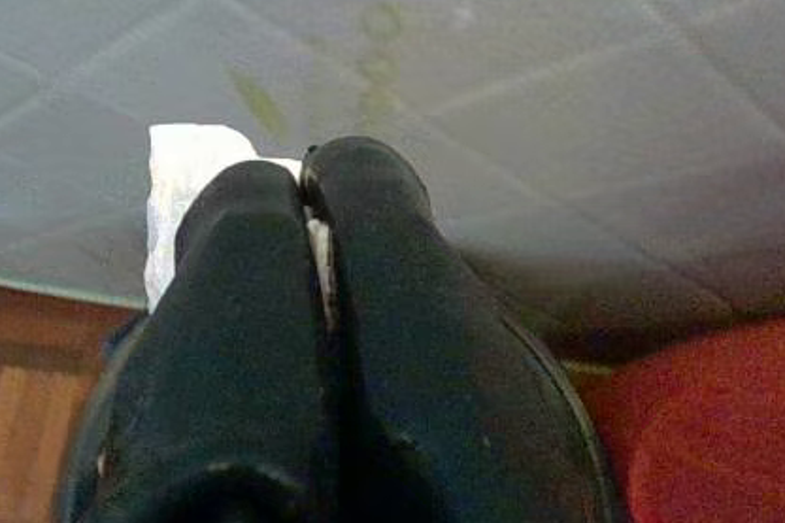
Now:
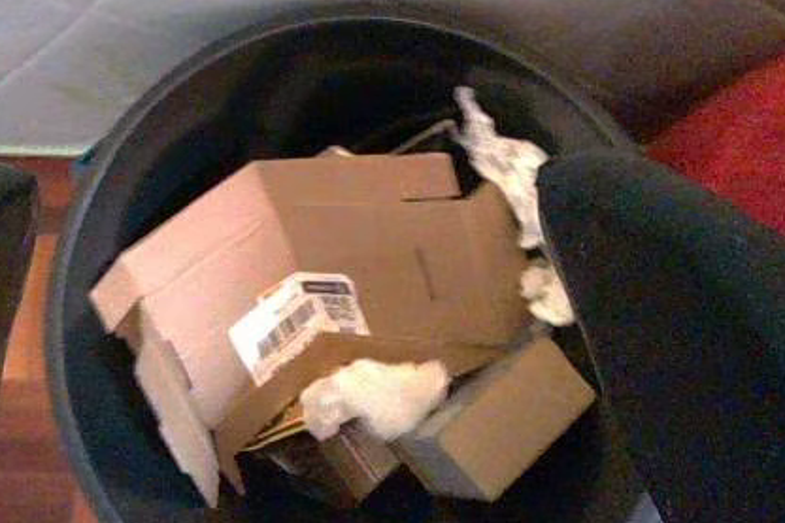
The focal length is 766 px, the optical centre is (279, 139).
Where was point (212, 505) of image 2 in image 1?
out of view
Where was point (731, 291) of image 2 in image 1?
on the gripper
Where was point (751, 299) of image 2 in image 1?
on the gripper
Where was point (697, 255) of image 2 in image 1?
on the gripper
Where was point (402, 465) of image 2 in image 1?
out of view
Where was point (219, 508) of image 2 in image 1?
out of view
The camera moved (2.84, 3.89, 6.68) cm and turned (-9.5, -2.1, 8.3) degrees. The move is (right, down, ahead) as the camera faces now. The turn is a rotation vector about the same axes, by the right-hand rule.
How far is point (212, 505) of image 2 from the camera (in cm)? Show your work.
In image 1: out of view, so can't triangulate
Depth by eye ≈ 40.6 cm
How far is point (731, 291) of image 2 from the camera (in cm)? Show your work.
In image 1: it moves with the camera, so can't triangulate
Depth by eye ≈ 6.6 cm
